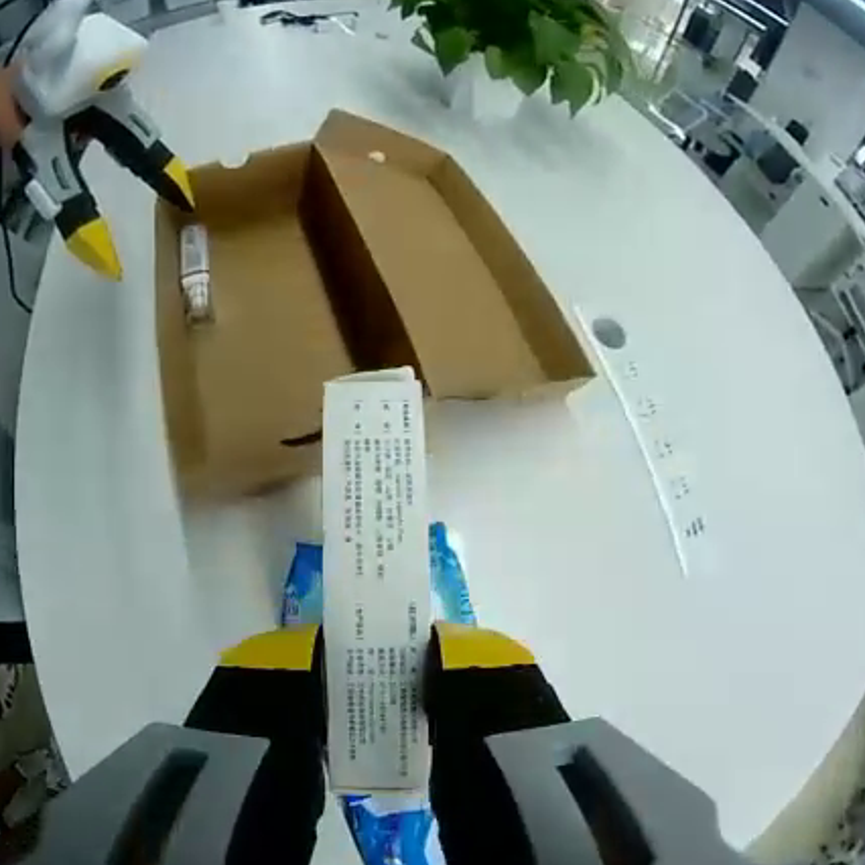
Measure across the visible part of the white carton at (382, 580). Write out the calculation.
True size ≈ 2.6 cm
Opposite edges: (323, 580), (427, 580)
Size in the image = 427 - 323 = 104 px
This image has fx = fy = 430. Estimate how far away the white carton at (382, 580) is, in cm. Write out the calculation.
Distance from the camera = focal length * true size / size in the image = 430 * 2.6 / 104 = 10.8 cm
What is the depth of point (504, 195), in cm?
45.1
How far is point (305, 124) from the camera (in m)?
0.49
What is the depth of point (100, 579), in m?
0.27
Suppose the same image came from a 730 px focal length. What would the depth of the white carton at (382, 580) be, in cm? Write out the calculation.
Distance from the camera = focal length * true size / size in the image = 730 * 2.6 / 104 = 18.2 cm
